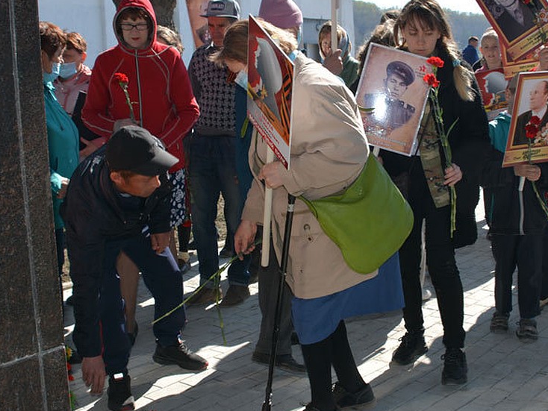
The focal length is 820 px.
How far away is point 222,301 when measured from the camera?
21.5 ft

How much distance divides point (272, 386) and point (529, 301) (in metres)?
1.98

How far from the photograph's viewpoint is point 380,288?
418 cm

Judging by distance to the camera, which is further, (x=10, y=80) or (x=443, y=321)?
(x=443, y=321)

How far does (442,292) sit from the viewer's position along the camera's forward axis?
15.6 ft

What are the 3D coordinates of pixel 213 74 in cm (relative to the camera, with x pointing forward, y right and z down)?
(673, -49, -106)

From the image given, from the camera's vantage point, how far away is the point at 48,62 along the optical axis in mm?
5691

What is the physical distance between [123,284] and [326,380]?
6.26 feet

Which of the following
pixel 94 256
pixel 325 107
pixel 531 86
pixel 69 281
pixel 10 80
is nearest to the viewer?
pixel 10 80

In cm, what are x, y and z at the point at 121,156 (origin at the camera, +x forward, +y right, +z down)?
(402, -73, -24)

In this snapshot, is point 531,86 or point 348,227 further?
point 531,86

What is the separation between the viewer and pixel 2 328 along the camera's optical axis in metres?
2.70

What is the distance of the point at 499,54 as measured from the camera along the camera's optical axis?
26.2 feet

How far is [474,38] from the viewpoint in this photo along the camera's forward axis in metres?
14.3

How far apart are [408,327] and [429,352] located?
31 cm

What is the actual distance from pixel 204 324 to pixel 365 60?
2.41 metres

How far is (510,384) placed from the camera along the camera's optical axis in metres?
4.75

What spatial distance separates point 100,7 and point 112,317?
21.1 metres

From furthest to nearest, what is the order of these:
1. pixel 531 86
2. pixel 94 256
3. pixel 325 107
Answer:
pixel 531 86, pixel 94 256, pixel 325 107

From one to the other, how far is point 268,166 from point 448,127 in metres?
1.45

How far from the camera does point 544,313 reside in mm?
6068

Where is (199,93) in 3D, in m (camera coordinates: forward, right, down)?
(6.77, -0.60, -0.91)

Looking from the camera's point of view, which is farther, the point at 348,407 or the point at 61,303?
the point at 348,407
